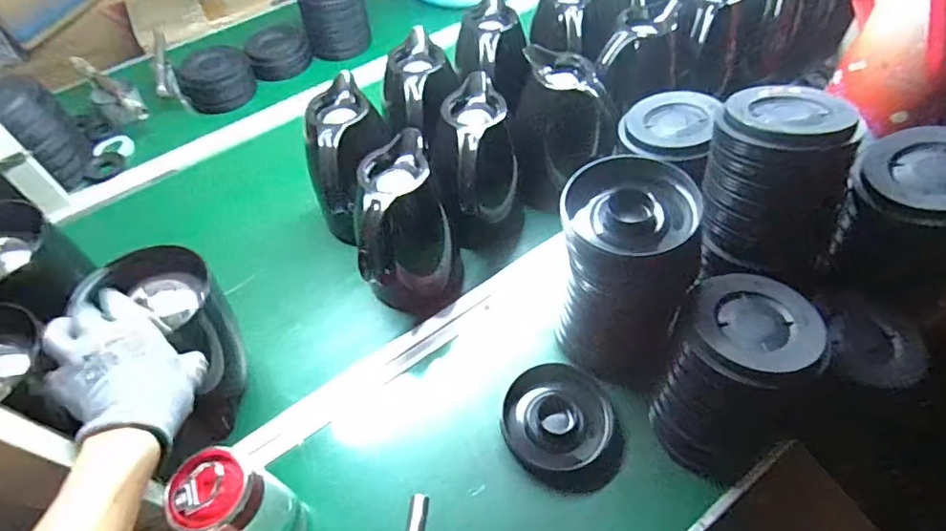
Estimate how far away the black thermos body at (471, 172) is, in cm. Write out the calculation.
Endpoints: (466, 76), (496, 248)
True size ≈ 23.5 cm
Size in pixels = sqrt((496 - 466)^2 + (248 - 76)^2) = 175 px
Focal length ≈ 530 px
Depth = focal length * true size / size in pixels = 530 * 23.5 / 175 = 71.2 cm
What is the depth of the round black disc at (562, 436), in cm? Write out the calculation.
Endpoints: (562, 363), (562, 492)
True size ≈ 14.3 cm
Size in pixels = 492 - 363 = 129 px
Depth = focal length * true size / size in pixels = 530 * 14.3 / 129 = 58.8 cm
